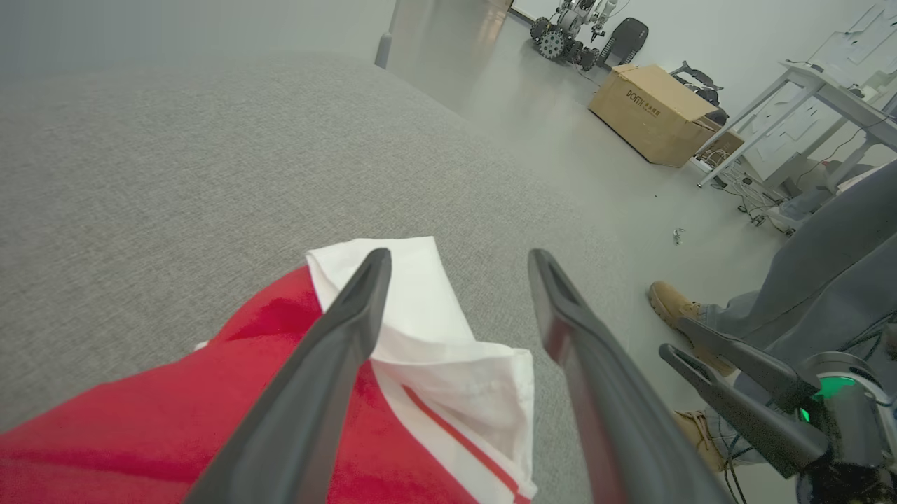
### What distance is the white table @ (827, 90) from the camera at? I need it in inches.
About 71.9 inches

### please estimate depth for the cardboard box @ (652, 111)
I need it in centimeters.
About 193.5 centimeters

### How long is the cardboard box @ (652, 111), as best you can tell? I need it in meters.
About 0.718 meters

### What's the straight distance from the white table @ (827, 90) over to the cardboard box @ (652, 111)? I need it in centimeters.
About 101.5 centimeters

